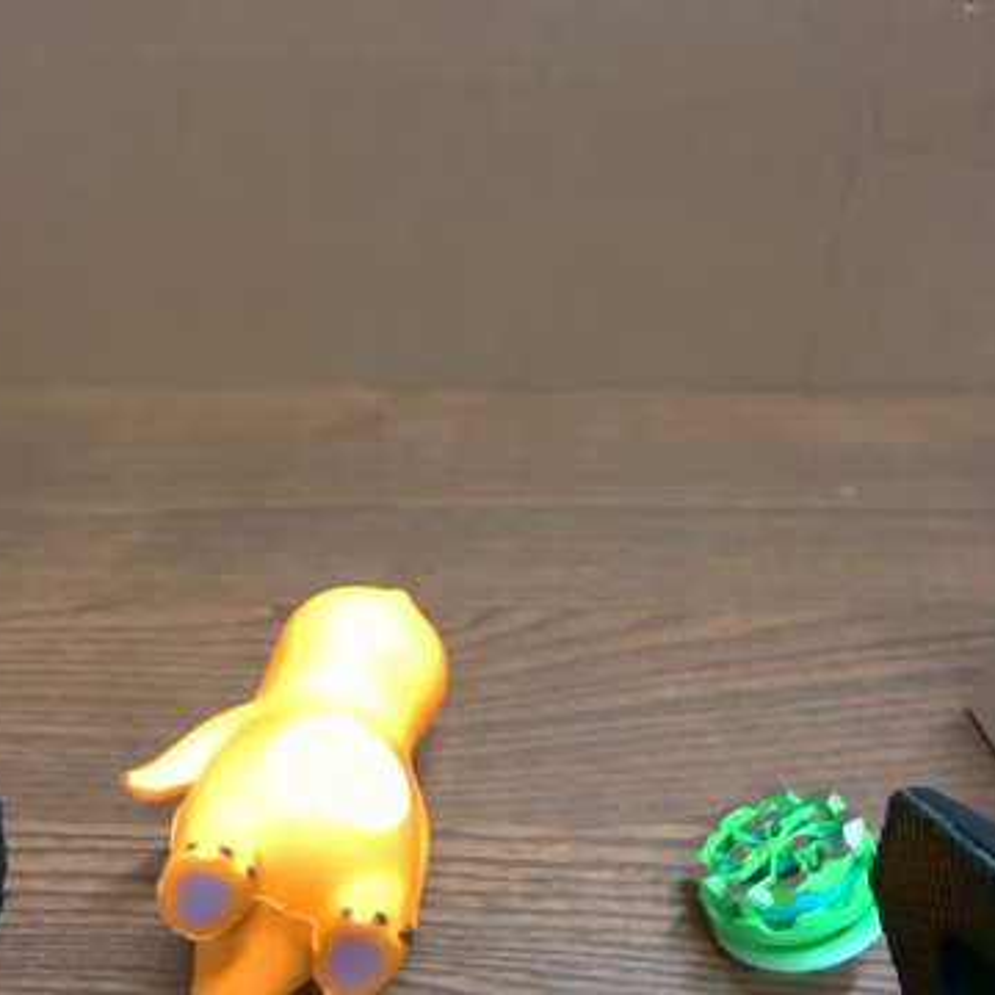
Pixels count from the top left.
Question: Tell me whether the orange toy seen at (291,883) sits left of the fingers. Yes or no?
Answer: yes

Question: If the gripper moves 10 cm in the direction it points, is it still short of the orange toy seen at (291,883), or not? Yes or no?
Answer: no

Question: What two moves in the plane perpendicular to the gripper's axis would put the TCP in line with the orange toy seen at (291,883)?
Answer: 3.7 cm to the left / 10.7 cm down

